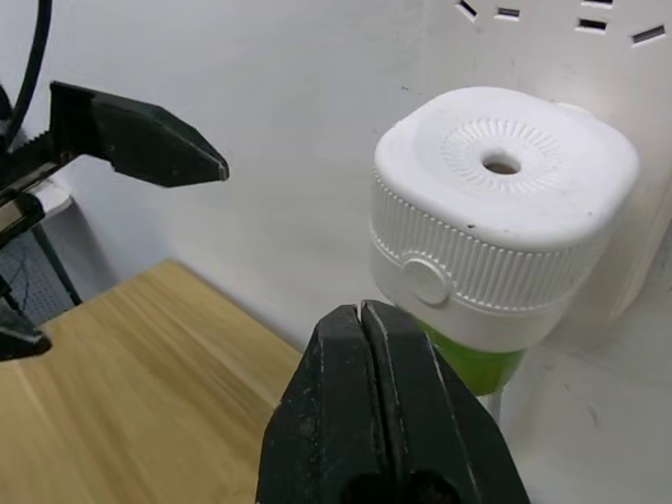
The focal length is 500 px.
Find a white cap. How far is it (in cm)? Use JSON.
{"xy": [504, 185], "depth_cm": 11.3}
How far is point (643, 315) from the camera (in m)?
0.191
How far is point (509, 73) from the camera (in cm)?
16.1
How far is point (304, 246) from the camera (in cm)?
36.6
